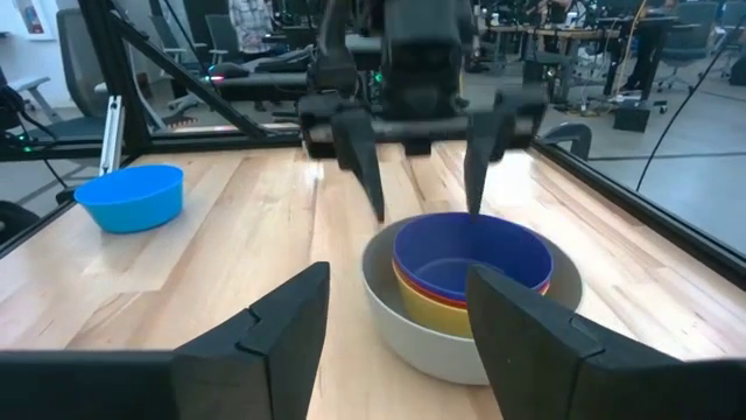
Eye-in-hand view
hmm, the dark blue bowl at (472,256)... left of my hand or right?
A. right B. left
A
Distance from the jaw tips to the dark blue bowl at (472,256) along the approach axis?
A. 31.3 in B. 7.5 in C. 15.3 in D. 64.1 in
B
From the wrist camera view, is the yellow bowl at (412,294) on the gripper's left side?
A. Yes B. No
B
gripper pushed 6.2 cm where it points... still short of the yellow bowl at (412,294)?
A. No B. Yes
B
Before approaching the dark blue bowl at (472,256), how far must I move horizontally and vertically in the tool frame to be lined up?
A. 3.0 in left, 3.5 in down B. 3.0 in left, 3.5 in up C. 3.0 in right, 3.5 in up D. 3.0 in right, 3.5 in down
D
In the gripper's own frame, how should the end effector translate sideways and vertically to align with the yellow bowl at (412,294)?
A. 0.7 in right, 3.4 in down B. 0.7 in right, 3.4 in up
A
